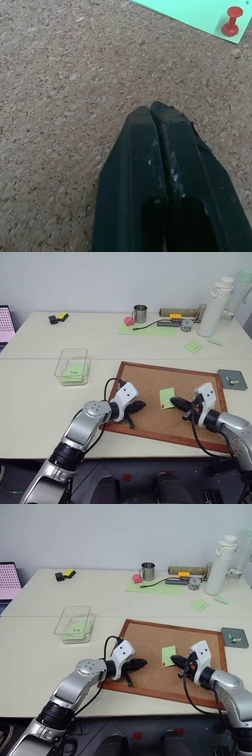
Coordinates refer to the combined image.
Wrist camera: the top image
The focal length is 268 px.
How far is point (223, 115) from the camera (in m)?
0.11
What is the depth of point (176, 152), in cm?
6.5
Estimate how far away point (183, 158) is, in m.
0.06
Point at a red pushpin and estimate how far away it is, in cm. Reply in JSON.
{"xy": [231, 21], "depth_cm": 12.3}
